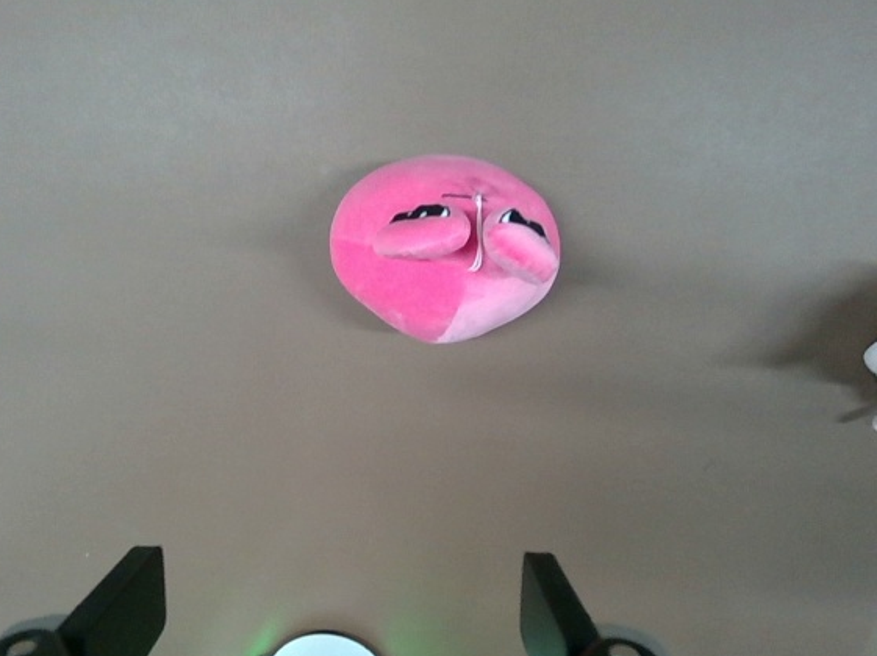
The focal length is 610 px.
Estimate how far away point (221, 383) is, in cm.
61.3
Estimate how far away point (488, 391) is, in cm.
59.9
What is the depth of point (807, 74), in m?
0.50
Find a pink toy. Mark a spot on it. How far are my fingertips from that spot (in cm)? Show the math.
Where the fingertips would meet: pixel (343, 590), depth ~ 16.4 cm
Pink toy: pixel (444, 244), depth ~ 37.5 cm
Forward = object depth - fingertip depth = 37.5 - 16.4 = 21.1 cm
Right of the fingertips ~ 5.0 cm
Down from the fingertips ~ -13.5 cm
Total distance = sqrt(forward**2 + right**2 + down**2) = sqrt(21.1**2 + 5.0**2 + (-13.5)**2) = 25.5 cm
